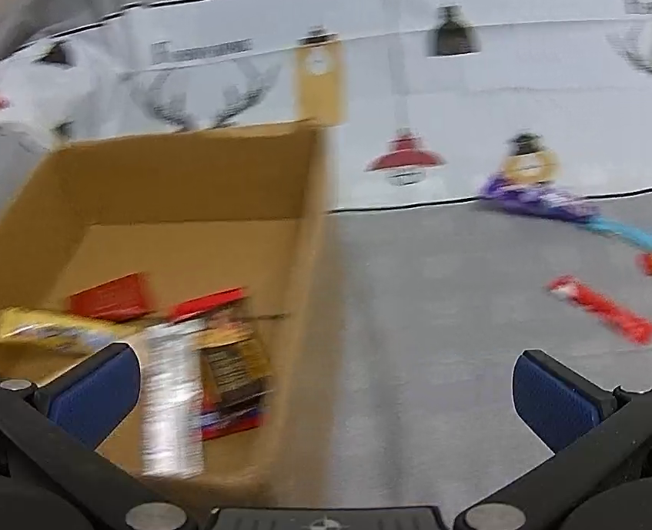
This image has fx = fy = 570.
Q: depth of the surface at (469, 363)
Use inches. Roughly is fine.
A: Estimated at 17 inches.
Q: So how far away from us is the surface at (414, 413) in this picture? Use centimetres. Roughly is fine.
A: The depth is 41 centimetres.
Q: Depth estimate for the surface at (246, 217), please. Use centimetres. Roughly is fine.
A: 57 centimetres, roughly.
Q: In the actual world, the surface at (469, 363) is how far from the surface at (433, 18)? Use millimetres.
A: approx 425 millimetres
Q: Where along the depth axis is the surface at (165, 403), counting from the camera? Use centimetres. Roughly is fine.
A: Depth: 38 centimetres.
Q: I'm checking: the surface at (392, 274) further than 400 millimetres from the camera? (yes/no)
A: Yes.
